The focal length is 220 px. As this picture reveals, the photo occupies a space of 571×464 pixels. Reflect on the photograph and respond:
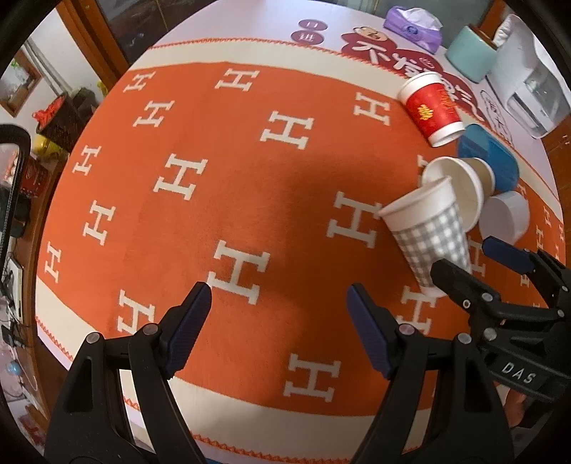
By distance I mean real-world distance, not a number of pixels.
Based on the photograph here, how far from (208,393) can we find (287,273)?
13.9 cm

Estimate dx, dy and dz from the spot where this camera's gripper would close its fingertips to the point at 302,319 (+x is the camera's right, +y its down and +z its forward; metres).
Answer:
(0.018, 0.044, 0.041)

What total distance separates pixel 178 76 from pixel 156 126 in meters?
0.100

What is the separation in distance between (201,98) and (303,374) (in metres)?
0.317

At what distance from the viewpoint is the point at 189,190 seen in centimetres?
19.6

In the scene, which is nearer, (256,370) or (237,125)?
(256,370)

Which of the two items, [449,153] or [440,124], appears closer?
[440,124]

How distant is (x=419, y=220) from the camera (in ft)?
0.436

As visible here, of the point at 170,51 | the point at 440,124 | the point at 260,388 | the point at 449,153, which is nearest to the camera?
the point at 260,388

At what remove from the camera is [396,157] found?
8.28 inches

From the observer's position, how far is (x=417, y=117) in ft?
0.671

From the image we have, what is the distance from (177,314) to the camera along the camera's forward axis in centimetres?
8.4

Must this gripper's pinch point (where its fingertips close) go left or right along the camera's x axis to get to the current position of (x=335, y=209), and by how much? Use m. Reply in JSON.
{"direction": "right", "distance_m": 0.049}

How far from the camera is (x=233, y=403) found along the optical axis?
0.149 m

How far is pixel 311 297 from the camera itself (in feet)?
0.577

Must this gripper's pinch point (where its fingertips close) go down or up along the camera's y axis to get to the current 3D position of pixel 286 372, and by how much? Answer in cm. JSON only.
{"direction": "down", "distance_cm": 9.2}

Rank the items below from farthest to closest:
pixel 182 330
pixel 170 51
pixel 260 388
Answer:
1. pixel 170 51
2. pixel 260 388
3. pixel 182 330

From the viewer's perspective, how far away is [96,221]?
0.186 metres

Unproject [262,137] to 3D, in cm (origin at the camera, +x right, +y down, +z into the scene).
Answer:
(-1.9, -8.9, 21.0)

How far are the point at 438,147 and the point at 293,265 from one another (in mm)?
240

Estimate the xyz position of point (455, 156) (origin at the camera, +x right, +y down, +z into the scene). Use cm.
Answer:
(23.7, -9.4, 21.7)

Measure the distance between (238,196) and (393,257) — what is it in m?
0.155

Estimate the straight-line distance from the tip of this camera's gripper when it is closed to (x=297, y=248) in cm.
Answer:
5.9

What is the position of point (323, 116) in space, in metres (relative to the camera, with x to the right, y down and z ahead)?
(0.047, -0.121, 0.220)

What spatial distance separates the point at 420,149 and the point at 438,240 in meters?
0.145

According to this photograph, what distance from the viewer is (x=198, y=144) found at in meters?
0.208

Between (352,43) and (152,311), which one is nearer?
(152,311)
